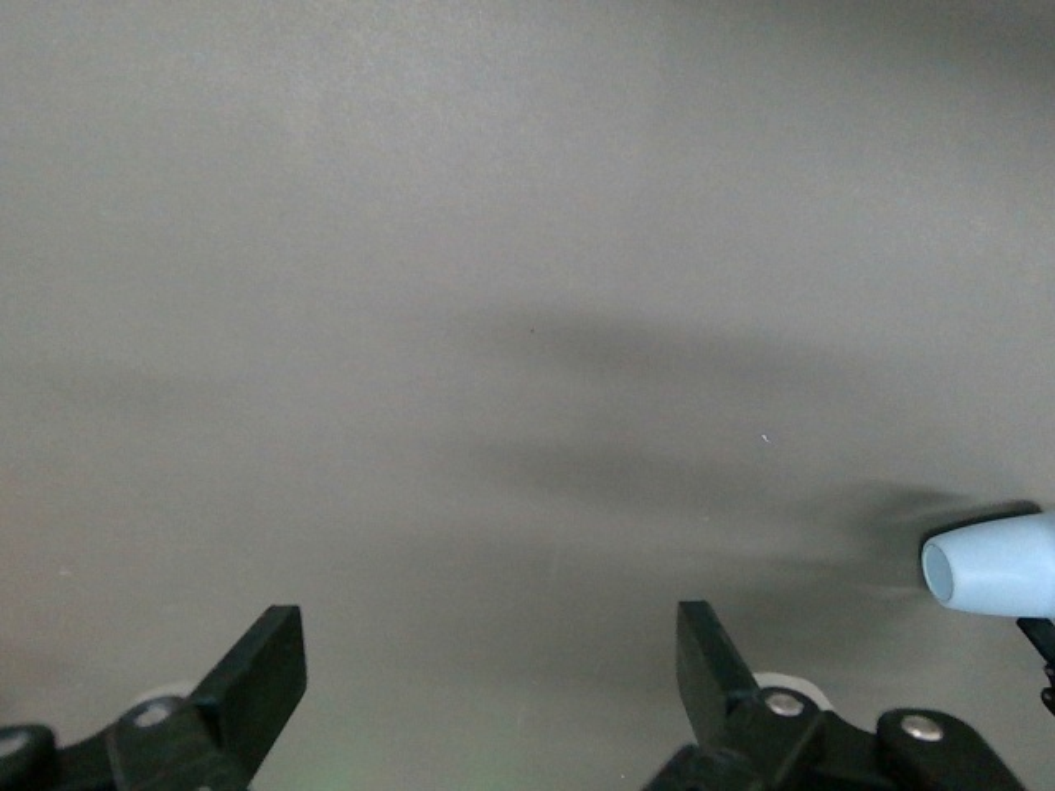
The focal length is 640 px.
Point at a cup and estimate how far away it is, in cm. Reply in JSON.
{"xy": [998, 564], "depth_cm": 45.8}
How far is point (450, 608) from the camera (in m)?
0.513
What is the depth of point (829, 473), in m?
0.483
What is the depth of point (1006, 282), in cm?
43.7
